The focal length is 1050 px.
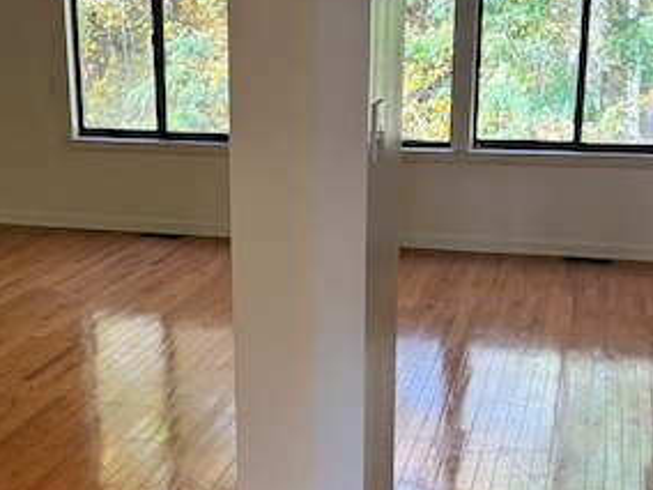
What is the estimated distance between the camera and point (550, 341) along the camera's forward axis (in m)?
4.69

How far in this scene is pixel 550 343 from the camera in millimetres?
4657

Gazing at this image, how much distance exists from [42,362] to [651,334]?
268cm

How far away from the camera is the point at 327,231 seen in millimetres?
2327

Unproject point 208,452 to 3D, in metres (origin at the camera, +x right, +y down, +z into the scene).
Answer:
(-0.40, 0.69, 3.47)

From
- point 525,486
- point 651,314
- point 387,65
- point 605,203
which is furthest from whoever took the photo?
point 605,203

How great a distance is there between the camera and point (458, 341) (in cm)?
468

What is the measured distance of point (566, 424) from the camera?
3.76m

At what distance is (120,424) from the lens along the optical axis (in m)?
3.68

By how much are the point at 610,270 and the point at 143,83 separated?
301 cm

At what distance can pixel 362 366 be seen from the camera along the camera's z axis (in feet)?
7.80

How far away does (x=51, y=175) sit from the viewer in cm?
676

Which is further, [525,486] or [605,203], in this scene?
[605,203]

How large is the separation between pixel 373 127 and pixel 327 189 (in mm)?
167

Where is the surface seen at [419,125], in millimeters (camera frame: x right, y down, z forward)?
(546, -706, 6364)

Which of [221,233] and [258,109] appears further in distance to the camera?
[221,233]

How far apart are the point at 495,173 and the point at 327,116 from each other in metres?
4.06

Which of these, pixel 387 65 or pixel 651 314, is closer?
pixel 387 65

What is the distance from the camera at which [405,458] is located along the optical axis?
11.3 feet

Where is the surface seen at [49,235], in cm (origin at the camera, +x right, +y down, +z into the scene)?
(-176, -6, 658)

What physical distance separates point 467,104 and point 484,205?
59 cm

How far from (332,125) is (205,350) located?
238 centimetres

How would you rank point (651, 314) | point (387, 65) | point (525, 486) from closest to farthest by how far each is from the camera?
point (387, 65)
point (525, 486)
point (651, 314)
